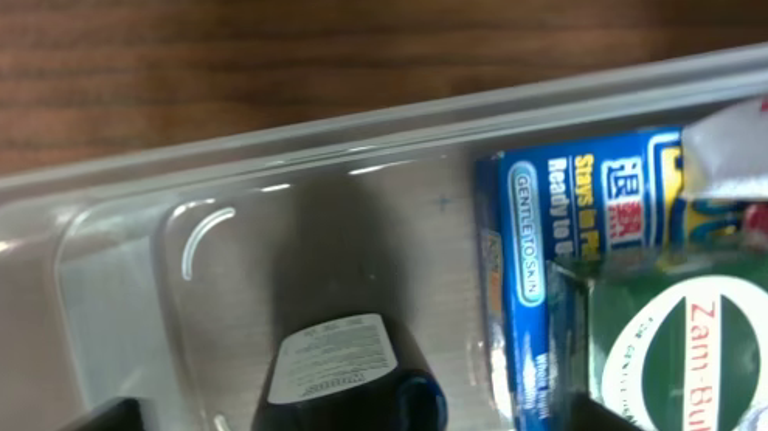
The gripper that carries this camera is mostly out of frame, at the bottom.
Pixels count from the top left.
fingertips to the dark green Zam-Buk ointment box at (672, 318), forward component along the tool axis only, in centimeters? 4.0 centimeters
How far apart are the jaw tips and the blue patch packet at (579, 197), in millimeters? 106 millimeters
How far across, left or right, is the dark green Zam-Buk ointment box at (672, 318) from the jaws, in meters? right: 0.088 meters
